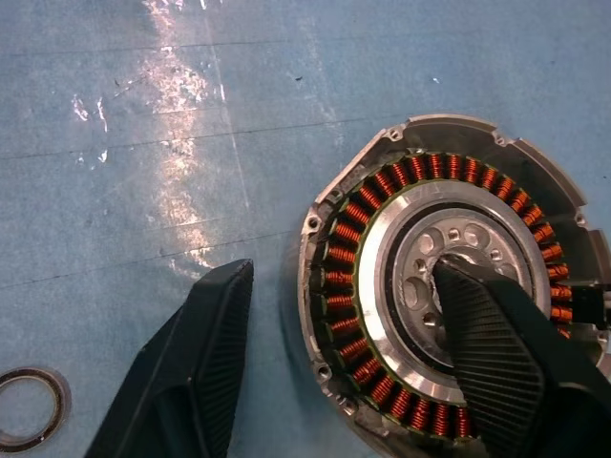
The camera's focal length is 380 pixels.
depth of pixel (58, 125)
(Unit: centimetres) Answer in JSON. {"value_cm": 11}
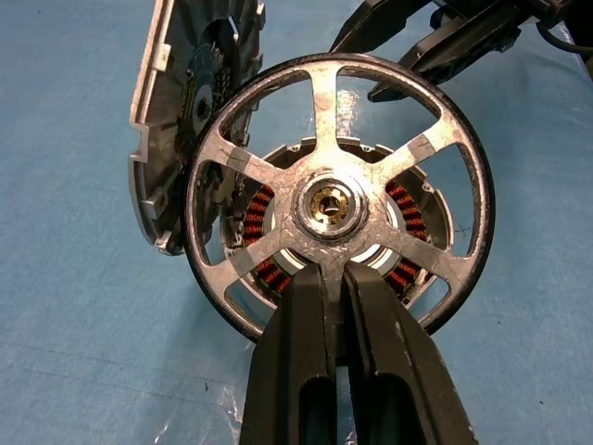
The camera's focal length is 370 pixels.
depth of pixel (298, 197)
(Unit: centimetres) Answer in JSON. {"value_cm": 10}
